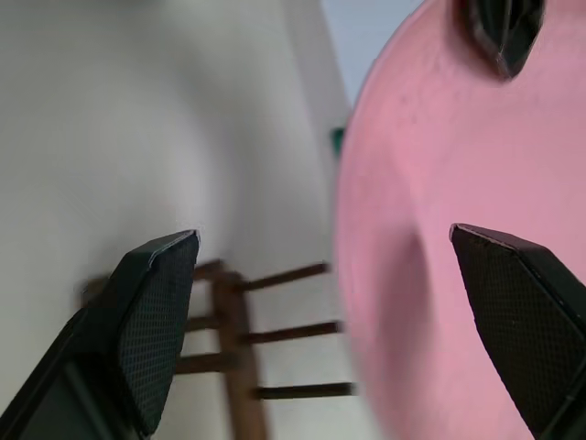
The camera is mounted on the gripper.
How far away does pixel (446, 115) sit from the point where this was shot?
A) 13.5 cm
B) 7.0 cm
Answer:
A) 13.5 cm
Is pixel (524, 358) more in the foreground than pixel (487, 148)?
A) No
B) Yes
Answer:
B) Yes
Checking: how far is pixel (411, 224) from my camera right now?
A) 22.2 cm
B) 12.5 cm
Answer:
B) 12.5 cm
How far are pixel (558, 302) and pixel (547, 281) from each other, in cm?
Answer:
0.5 cm.
Is pixel (558, 302) set back farther from the camera than pixel (180, 332)?
A) No
B) Yes
Answer:
A) No
I need the actual distance from pixel (446, 115) to pixel (487, 148), not the on-screen one.
A) 3.5 cm
B) 2.0 cm
Answer:
B) 2.0 cm
What's the distance to pixel (547, 281) from the camera position?
A) 12.5 cm
B) 6.6 cm
Answer:
B) 6.6 cm
